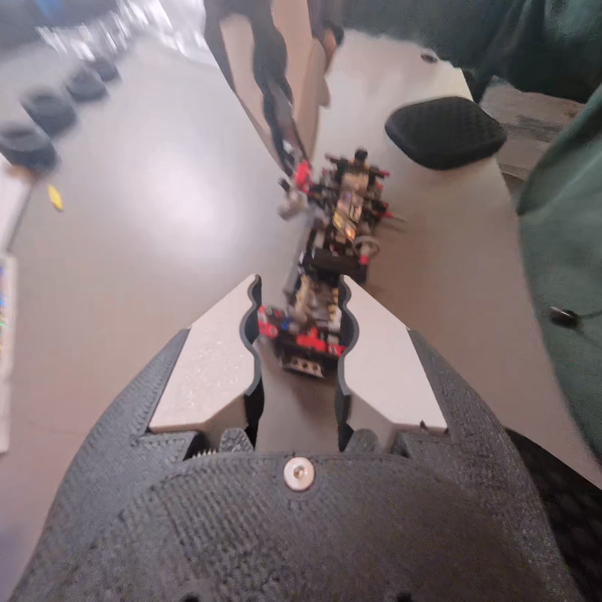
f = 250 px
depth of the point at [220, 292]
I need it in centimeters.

23

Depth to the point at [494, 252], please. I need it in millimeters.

295

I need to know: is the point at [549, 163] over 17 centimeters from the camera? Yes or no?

yes

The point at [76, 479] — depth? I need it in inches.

2

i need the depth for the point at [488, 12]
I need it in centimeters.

27

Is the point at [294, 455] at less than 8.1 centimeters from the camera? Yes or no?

yes

